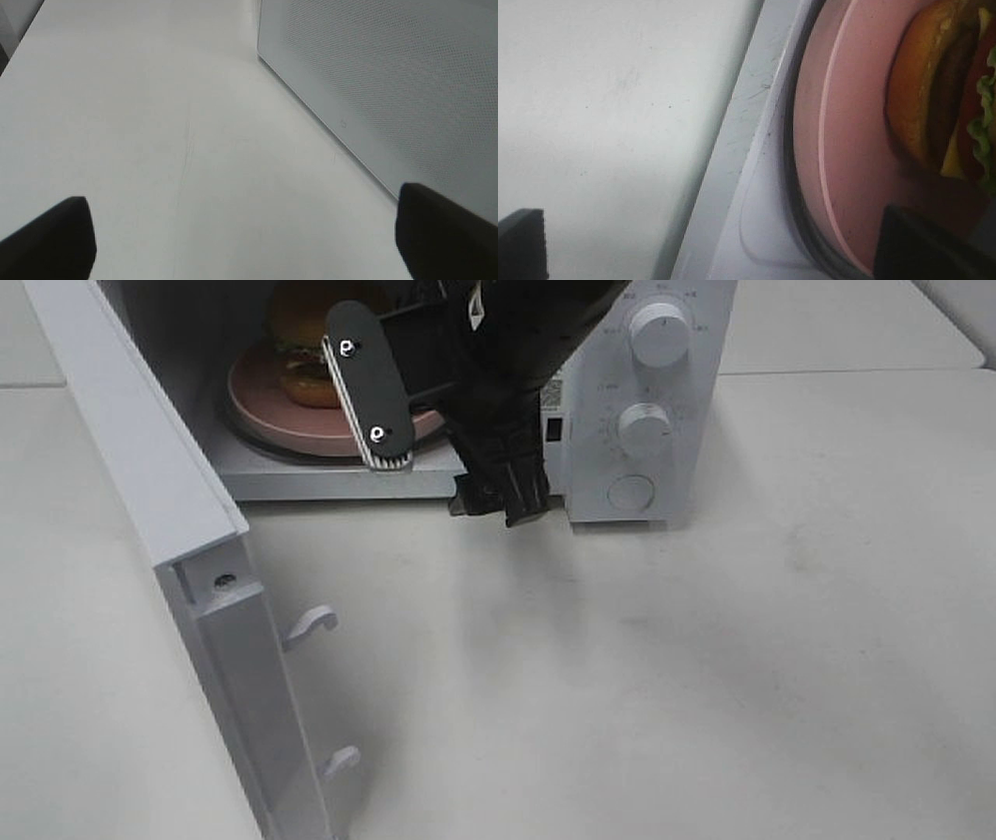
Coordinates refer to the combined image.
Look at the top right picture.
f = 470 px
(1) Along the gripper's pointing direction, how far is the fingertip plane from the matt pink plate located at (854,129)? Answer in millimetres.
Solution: 141 mm ahead.
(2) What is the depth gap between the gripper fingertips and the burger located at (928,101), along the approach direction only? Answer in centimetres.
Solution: 12.7 cm in the pointing direction.
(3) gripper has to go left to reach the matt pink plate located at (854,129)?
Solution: No
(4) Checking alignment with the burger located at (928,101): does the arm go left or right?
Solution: I'm going with right.
